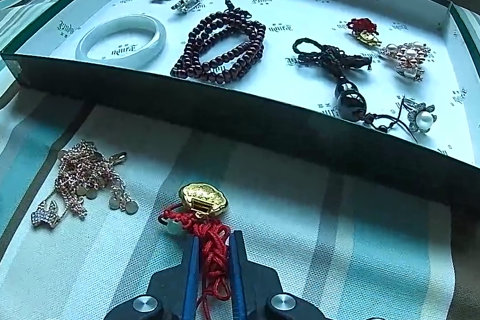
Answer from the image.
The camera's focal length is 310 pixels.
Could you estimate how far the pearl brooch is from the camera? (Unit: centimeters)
About 14.7 centimetres.
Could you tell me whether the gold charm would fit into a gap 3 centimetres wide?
Yes
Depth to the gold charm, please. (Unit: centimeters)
Around 13.2 centimetres.
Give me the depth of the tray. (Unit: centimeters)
I'd estimate 13.7 centimetres.
